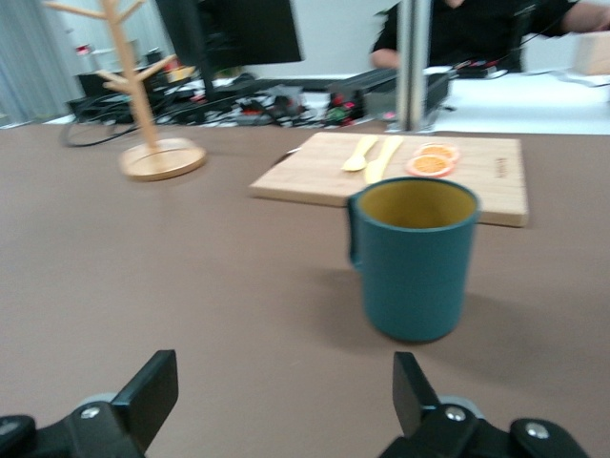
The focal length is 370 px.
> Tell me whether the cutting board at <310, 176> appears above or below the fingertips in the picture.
Above.
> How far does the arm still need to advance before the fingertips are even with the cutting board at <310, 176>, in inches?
13.9 in.
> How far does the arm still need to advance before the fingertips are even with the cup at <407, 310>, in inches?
3.6 in.
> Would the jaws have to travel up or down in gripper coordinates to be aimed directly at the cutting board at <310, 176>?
Up.
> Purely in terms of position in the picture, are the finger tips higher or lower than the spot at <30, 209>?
Lower.
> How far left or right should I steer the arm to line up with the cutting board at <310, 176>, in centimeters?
Right 1.3 cm.
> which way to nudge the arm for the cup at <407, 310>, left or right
Right.
